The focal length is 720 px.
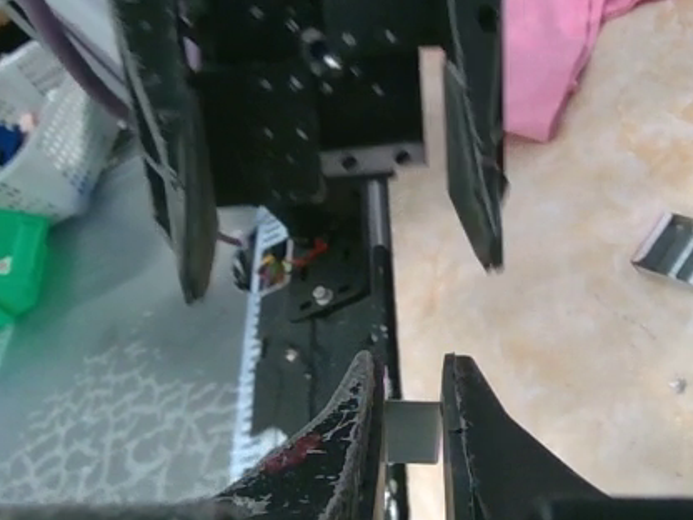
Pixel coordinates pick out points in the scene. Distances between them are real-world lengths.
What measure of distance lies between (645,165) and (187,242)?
0.352 metres

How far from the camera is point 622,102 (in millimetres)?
498

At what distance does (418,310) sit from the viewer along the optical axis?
498 millimetres

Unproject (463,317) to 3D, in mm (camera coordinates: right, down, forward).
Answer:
(78, 38, 470)

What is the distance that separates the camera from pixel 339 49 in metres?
0.246

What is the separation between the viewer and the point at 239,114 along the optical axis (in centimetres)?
25.4

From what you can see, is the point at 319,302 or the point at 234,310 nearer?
the point at 319,302

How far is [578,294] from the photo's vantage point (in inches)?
16.74

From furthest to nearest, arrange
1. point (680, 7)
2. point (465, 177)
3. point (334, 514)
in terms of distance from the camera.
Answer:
point (680, 7)
point (465, 177)
point (334, 514)

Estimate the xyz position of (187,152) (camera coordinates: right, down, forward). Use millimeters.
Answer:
(-44, -30, 209)

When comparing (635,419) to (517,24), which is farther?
(517,24)

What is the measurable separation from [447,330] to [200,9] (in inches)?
11.13

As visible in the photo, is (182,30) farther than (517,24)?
No

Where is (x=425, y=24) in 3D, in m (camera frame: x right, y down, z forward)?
(0.027, -0.080, 0.245)

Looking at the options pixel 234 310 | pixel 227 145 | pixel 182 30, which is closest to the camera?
pixel 182 30

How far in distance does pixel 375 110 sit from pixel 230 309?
1.245 feet

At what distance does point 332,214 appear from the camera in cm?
58.6

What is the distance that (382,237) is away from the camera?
57.1 cm

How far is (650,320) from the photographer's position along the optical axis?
386 mm

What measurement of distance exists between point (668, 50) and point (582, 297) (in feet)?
0.701

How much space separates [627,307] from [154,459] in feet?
1.193

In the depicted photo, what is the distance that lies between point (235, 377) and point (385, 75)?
0.351m

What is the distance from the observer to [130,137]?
97.7 centimetres
